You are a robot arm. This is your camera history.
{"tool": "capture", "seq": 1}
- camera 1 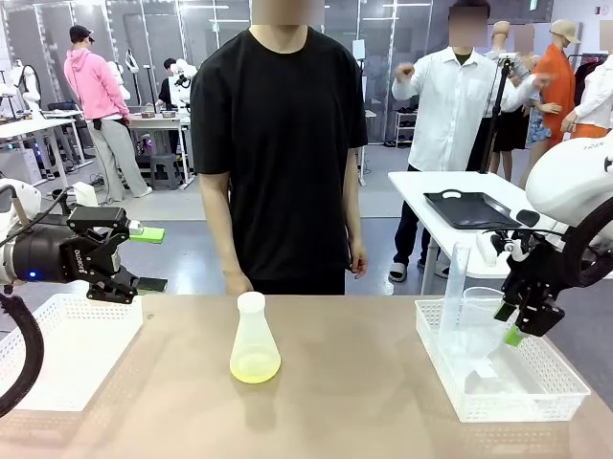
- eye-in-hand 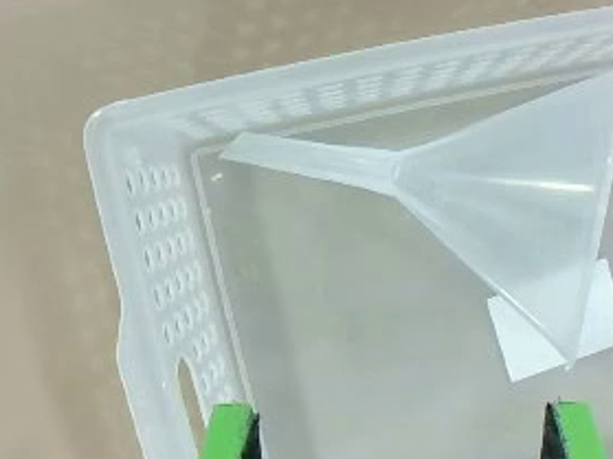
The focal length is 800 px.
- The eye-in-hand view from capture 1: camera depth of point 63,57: 29.3 centimeters
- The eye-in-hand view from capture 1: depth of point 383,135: 28.9 centimeters
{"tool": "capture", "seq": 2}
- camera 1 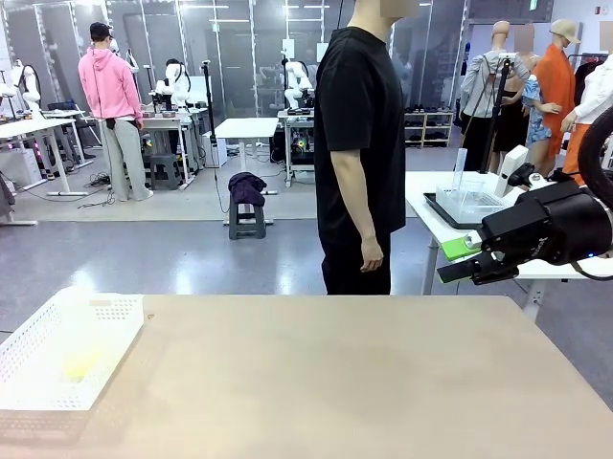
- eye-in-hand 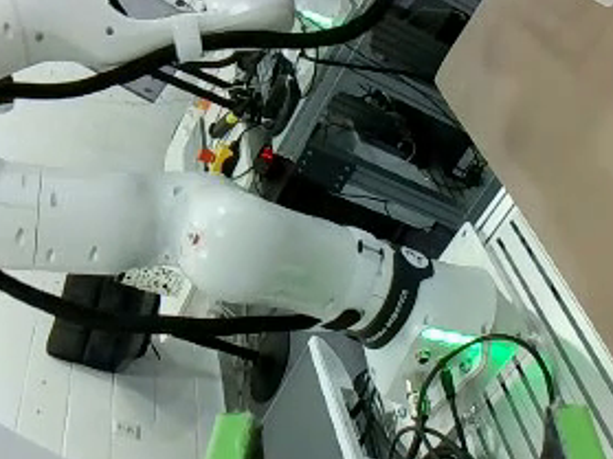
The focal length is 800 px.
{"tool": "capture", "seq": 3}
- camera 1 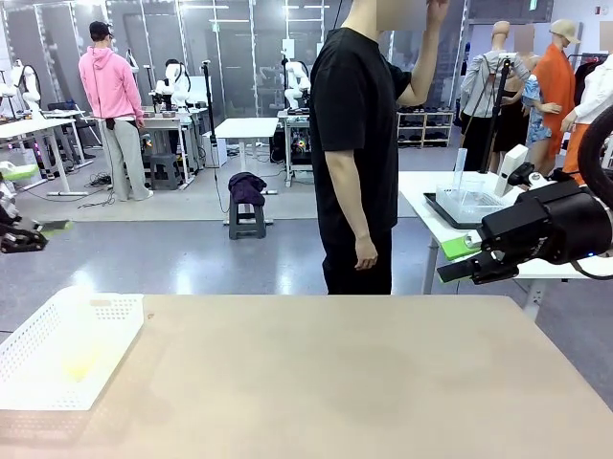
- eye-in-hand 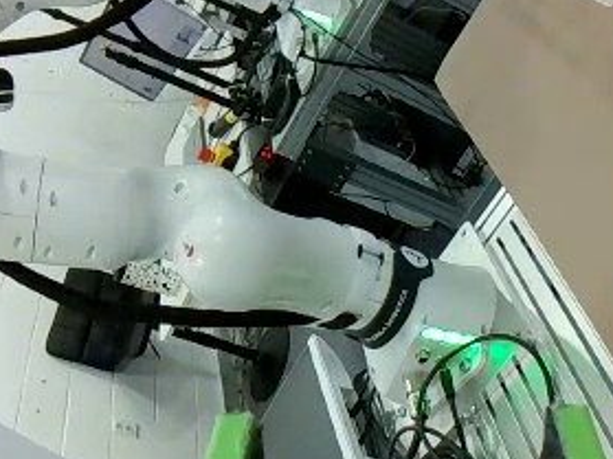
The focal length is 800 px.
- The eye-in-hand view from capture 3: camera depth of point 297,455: 109.7 centimeters
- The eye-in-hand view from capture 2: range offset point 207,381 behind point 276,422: 192.4 centimeters
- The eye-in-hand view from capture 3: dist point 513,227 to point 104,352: 220.2 centimeters
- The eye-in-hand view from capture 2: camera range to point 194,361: 319.1 centimeters
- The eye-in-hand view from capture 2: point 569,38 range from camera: 74.6 centimeters
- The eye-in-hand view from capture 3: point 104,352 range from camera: 285.7 centimeters
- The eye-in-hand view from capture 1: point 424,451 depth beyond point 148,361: 7.1 centimeters
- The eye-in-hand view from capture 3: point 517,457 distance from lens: 79.7 centimeters
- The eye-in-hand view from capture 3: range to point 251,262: 78.6 centimeters
